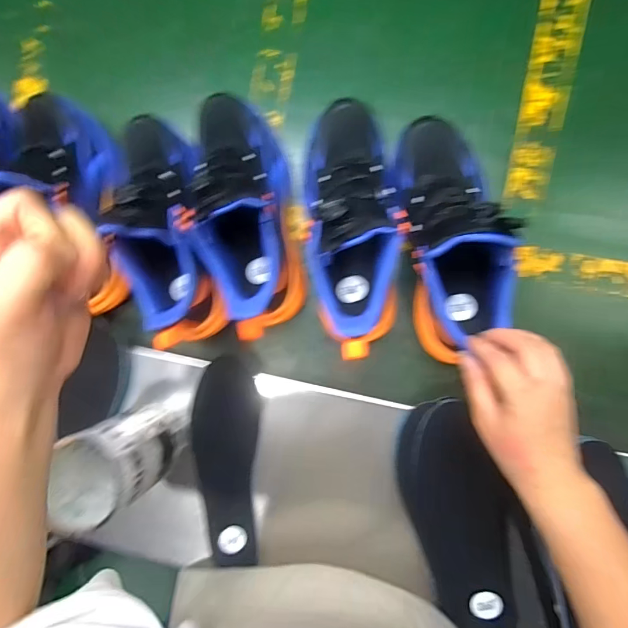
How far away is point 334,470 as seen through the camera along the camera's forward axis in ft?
1.910

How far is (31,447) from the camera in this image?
0.232 meters

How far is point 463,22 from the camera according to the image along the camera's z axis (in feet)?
1.442

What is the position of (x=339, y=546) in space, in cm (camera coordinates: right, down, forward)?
(3.1, 28.7, 49.9)

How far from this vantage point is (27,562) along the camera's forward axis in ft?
0.796

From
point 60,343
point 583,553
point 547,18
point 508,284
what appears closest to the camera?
point 60,343

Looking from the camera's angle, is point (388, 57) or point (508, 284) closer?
point (508, 284)

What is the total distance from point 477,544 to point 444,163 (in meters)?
0.385

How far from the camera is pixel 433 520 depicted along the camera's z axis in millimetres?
415

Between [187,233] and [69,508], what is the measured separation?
0.278 meters

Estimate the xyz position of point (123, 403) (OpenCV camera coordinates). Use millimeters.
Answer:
(-216, 101, 459)

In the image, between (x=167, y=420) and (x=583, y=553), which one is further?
(x=167, y=420)

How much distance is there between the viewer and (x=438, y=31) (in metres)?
0.444

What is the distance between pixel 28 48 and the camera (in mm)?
506

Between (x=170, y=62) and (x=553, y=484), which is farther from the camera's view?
(x=170, y=62)

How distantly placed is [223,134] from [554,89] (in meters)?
0.360

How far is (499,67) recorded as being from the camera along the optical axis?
17.26 inches

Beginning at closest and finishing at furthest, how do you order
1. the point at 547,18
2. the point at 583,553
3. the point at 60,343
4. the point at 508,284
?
the point at 60,343, the point at 583,553, the point at 508,284, the point at 547,18

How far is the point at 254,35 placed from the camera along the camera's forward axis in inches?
18.50

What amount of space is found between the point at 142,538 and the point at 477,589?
39.1 cm

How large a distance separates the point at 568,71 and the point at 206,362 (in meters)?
0.504

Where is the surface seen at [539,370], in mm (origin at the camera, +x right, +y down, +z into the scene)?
(165, 42, 297)

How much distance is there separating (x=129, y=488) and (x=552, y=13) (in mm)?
644
